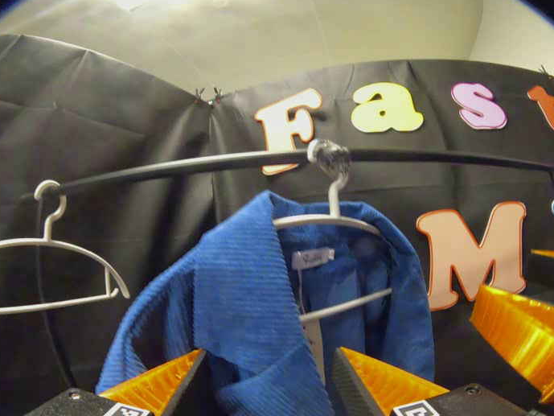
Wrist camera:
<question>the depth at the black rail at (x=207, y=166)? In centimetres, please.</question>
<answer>~26 centimetres.</answer>
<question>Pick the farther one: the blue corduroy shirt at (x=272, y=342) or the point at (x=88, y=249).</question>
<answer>The point at (x=88, y=249).</answer>
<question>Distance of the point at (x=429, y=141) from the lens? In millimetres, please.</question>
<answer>~658 millimetres.</answer>
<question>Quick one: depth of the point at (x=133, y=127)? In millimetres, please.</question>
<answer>~771 millimetres.</answer>
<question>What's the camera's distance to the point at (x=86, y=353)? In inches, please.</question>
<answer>~17 inches.</answer>
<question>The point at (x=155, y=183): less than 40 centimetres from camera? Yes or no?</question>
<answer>No.</answer>
